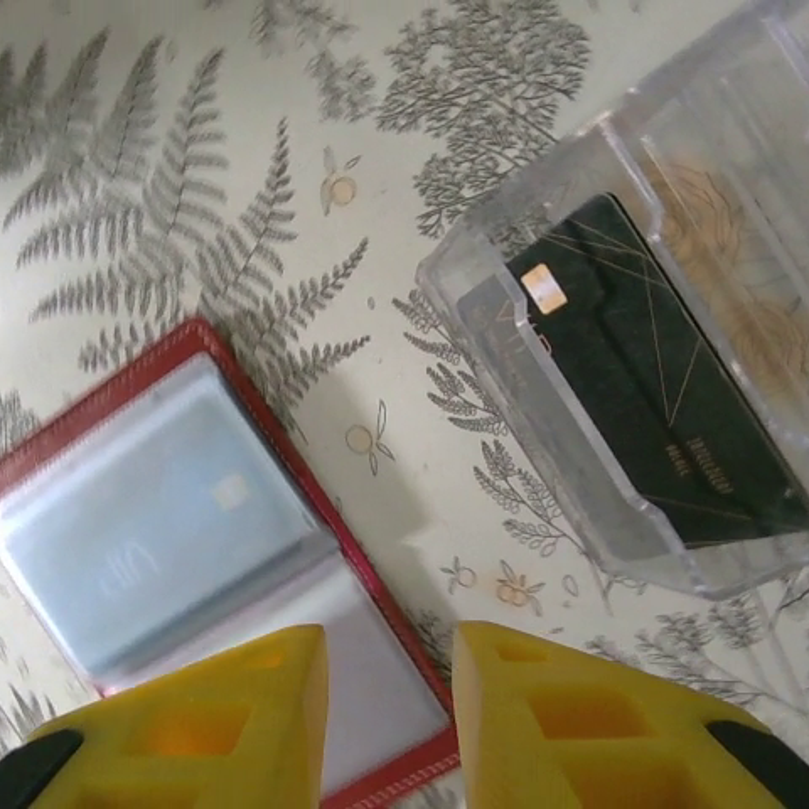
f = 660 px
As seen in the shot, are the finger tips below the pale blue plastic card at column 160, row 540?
Yes.
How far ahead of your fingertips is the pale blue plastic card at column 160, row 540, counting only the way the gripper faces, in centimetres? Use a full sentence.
Looking down the gripper's axis, the fingertips are behind the pale blue plastic card at column 160, row 540 by 9.4 cm.
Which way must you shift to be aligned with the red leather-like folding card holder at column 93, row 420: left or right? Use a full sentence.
To grasp the red leather-like folding card holder at column 93, row 420, the jaws have to slide left.
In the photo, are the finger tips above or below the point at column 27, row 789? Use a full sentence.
The finger tips appear above the point at column 27, row 789 in the photo.
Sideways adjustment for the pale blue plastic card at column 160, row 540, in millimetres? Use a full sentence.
The lateral move that lines the hand up with the pale blue plastic card at column 160, row 540 is 68 mm left.
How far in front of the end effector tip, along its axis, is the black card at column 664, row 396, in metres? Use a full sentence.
Along where the gripper points, the separation between its tips and the black card at column 664, row 396 is 0.065 m.
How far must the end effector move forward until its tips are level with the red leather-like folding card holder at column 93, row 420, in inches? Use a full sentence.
Measured along the approach axis, the fingertips are short of the red leather-like folding card holder at column 93, row 420 by 4.5 in.
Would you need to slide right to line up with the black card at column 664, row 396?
yes
